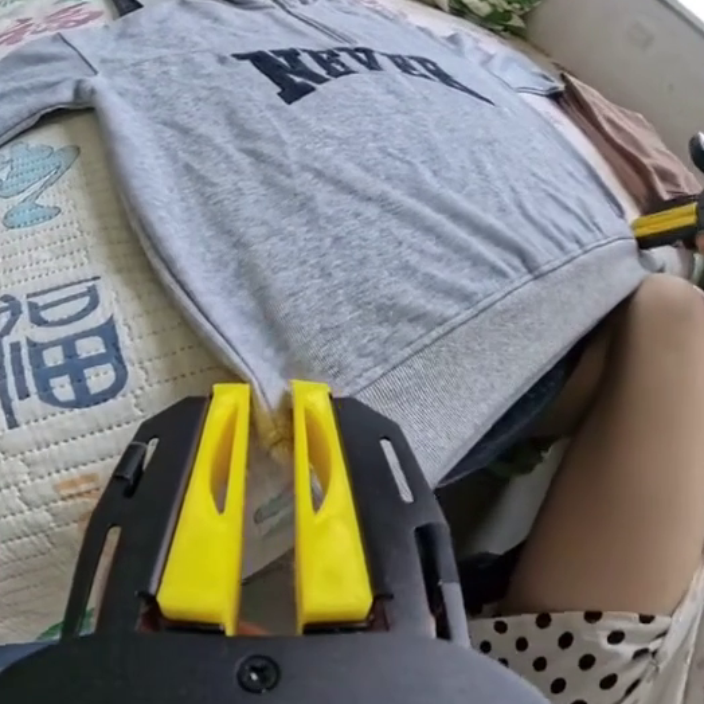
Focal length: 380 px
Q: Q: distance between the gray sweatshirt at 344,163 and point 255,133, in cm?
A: around 9.5 centimetres
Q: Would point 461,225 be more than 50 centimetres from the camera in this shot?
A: no
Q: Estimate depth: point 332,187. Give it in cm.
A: around 33.1 centimetres
